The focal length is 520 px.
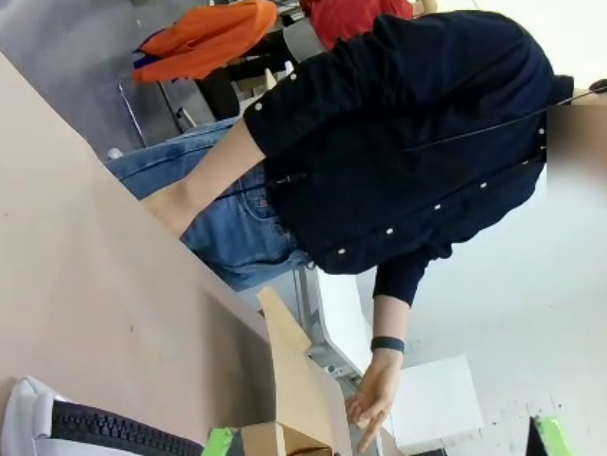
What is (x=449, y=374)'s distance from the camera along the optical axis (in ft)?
7.62

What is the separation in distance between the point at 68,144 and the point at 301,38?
81.18 inches

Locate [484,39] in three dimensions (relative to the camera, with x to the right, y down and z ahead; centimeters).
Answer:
(25.4, -27.7, 69.0)

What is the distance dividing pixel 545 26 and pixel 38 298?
315.2 centimetres

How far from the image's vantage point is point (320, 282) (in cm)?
143.9

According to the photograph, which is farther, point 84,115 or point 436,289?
point 436,289

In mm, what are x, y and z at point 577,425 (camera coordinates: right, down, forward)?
(1800, 1283, 2930)

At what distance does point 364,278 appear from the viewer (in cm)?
275.7

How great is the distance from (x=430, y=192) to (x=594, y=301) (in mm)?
3157

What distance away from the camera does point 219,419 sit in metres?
0.64

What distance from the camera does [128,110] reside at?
6.736 feet

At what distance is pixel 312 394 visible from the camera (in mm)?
776

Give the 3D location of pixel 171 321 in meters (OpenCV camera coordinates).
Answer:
(-0.160, 0.110, 0.611)

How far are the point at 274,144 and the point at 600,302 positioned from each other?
334.4 centimetres

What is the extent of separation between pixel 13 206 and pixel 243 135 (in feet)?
1.34

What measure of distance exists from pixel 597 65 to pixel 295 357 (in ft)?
10.21

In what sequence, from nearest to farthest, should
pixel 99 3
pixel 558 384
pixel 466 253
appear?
pixel 99 3 → pixel 466 253 → pixel 558 384

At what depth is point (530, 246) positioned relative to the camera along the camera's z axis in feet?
9.07

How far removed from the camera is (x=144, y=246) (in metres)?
0.61

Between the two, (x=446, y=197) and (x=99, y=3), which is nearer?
(x=446, y=197)

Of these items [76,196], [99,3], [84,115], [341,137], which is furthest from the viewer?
[99,3]

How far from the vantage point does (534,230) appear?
2651 mm

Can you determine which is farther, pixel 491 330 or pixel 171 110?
pixel 491 330
